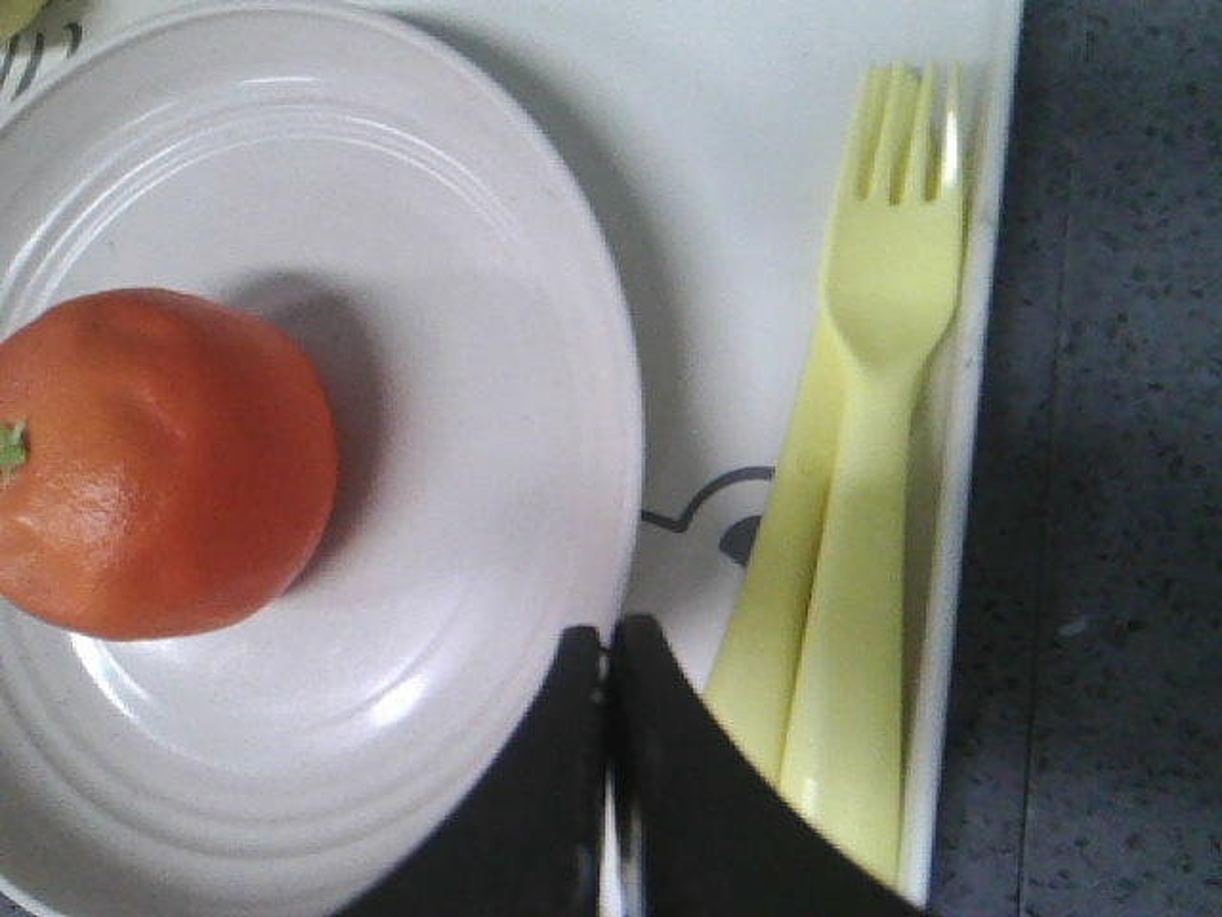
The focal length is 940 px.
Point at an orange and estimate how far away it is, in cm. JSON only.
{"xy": [172, 457], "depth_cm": 15.9}
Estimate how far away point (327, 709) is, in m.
0.207
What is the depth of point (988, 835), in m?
0.171
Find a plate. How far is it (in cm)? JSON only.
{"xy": [302, 163], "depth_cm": 22.4}
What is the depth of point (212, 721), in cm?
21.4
